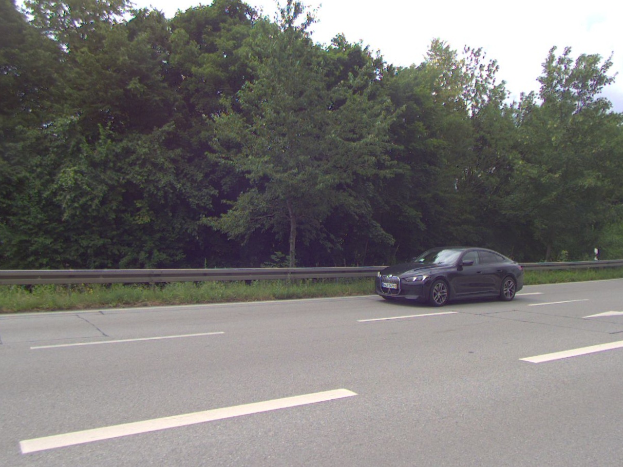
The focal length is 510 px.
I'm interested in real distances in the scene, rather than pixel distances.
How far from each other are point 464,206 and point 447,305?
2120 centimetres

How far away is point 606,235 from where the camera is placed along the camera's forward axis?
28950 millimetres

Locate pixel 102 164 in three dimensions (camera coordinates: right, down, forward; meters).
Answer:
(-8.30, -2.65, 19.56)

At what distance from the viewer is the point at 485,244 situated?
3459cm

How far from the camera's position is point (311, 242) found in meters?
26.5

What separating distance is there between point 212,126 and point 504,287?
33.5 feet

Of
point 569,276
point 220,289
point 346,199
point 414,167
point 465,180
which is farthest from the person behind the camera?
point 465,180

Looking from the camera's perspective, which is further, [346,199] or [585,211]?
[585,211]

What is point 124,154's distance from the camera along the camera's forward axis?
65.9ft

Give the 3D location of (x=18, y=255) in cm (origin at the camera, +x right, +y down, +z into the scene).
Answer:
(-1145, 82, 1892)

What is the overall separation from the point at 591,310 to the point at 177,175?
15242mm

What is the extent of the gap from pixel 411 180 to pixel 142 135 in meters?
13.7

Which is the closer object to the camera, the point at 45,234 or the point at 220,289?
the point at 220,289

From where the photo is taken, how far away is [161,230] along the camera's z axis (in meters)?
23.2

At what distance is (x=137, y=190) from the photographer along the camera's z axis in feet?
70.2

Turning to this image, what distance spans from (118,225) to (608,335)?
57.3 ft

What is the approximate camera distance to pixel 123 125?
25004mm

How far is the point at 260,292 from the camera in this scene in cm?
1335

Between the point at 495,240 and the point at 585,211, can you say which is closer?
the point at 585,211

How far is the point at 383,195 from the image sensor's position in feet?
84.3

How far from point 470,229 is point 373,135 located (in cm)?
1828

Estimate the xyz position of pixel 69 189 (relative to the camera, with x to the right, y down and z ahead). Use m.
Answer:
(-9.00, -1.58, 18.16)

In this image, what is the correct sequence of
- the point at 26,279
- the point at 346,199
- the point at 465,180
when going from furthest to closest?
the point at 465,180, the point at 346,199, the point at 26,279
